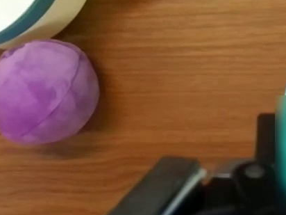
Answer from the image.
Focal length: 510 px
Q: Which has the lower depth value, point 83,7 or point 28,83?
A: point 28,83
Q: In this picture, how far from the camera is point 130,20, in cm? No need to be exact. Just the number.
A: 35
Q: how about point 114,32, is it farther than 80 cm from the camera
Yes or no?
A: No.
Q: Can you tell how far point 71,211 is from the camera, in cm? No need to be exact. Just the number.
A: 36
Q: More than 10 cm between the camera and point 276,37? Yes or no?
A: Yes.
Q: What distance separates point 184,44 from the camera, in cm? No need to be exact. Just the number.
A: 33
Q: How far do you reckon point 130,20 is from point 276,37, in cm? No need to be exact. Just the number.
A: 10
